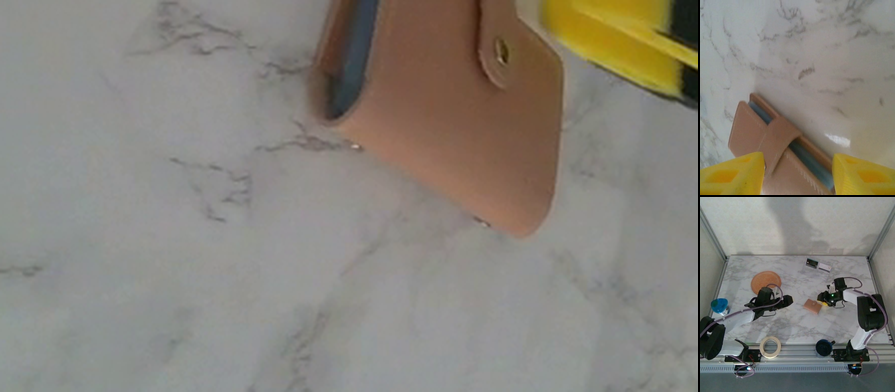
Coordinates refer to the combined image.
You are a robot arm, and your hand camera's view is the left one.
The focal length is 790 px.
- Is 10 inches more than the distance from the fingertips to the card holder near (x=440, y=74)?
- Yep.
